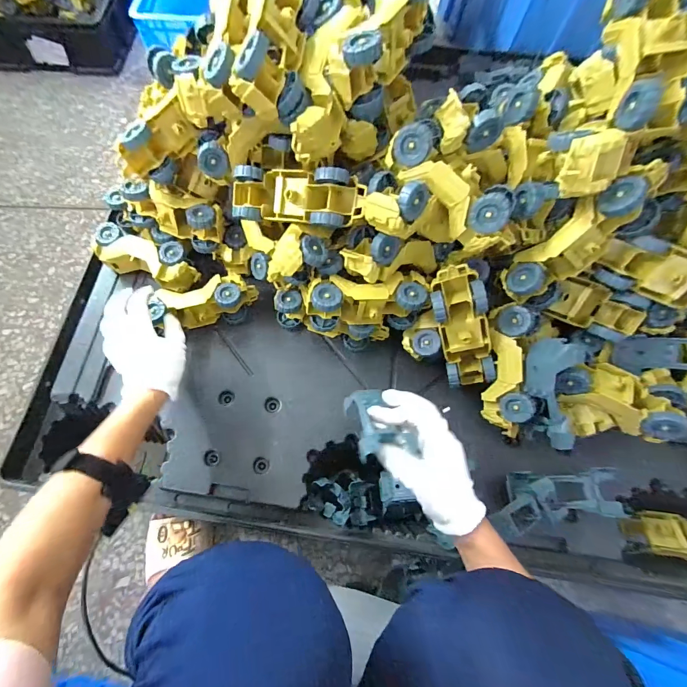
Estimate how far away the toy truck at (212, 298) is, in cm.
53.3
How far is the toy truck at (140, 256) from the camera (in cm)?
57.3
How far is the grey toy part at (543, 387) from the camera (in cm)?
44.2
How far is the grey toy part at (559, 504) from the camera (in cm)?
46.2
